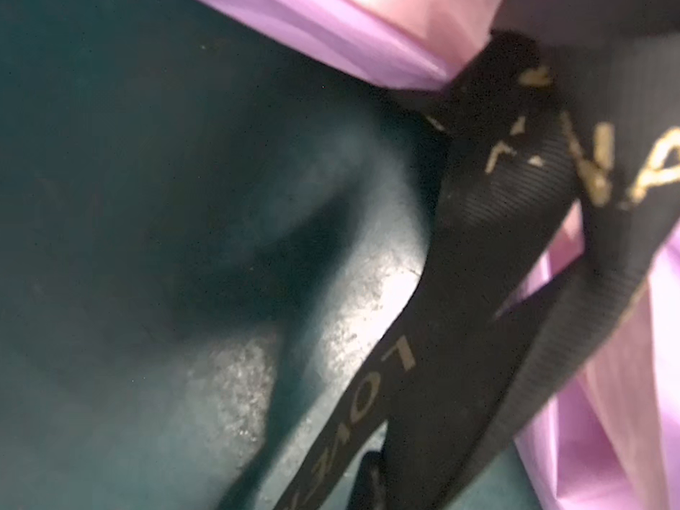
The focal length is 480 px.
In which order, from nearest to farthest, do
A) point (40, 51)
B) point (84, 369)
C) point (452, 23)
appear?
1. point (452, 23)
2. point (40, 51)
3. point (84, 369)

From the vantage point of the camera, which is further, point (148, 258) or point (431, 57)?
point (148, 258)

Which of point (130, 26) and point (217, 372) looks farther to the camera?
point (217, 372)

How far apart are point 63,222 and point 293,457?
8.3 centimetres

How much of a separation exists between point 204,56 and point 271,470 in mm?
105

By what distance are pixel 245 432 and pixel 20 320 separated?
6.1 centimetres

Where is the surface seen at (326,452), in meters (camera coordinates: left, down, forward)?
(0.002, 0.039, 0.107)

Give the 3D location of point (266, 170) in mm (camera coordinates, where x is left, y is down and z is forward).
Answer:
(18, -20, 122)

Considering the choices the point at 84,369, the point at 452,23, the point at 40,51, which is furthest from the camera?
the point at 84,369

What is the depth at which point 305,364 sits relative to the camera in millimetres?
137

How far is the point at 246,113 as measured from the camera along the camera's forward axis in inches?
4.62

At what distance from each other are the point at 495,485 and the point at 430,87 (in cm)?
12.5

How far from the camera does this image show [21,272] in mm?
121

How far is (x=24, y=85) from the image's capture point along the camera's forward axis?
0.110 metres

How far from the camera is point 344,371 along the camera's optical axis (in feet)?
0.456

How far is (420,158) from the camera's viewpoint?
0.126 meters

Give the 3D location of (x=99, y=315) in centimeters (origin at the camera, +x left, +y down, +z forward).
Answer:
(5.8, 1.3, 12.6)

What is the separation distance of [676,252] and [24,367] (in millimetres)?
158

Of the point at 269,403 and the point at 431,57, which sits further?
the point at 269,403

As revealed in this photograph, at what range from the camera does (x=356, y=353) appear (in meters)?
0.138

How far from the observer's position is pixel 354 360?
0.139m

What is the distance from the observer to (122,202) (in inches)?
4.70
